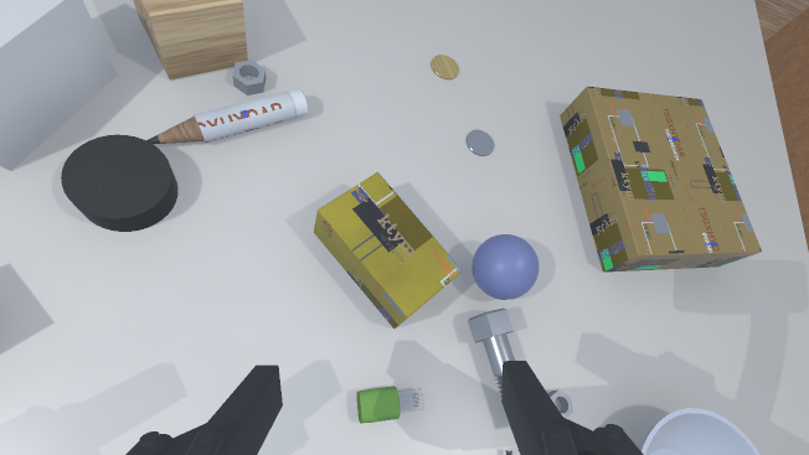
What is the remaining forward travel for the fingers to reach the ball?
4.2 inches forward.

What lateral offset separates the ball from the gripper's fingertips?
2.5 inches right.

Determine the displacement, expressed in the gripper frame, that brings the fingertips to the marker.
It needs 4.0 inches left, 4.1 inches up and 5.4 inches forward.

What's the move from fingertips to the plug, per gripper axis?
Roughly 0.2 inches left, 2.1 inches down and 2.7 inches forward.

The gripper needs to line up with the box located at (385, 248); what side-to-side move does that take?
0.3 inches left or so.

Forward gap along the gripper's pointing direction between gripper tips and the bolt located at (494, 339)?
4.0 inches from the fingertips.

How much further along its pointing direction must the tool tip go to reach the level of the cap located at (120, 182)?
3.7 inches more.

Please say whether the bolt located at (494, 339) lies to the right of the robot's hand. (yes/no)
yes

